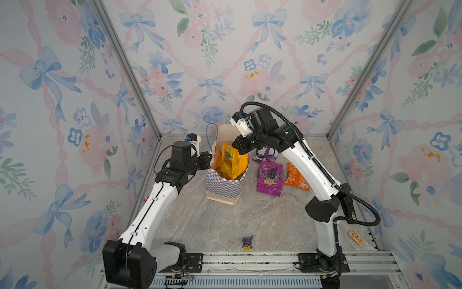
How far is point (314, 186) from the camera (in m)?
0.51
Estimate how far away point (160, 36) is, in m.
0.81
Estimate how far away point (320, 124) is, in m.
1.20
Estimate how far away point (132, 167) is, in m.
0.96
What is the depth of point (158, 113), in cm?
112.9
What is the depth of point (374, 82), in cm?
88.9
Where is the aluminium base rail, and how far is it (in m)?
(221, 269), 0.741 m
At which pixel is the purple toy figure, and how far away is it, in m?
(247, 242), 0.758 m
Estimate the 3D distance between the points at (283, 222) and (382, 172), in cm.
50.6
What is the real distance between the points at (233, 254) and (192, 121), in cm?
81.5
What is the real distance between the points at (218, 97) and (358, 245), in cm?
101.2
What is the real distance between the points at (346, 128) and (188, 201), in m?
1.03
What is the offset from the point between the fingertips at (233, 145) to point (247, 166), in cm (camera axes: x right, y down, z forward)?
5.7, 8.7, 0.6
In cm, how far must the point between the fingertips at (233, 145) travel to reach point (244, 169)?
11.1
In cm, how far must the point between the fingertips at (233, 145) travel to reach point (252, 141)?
13.9
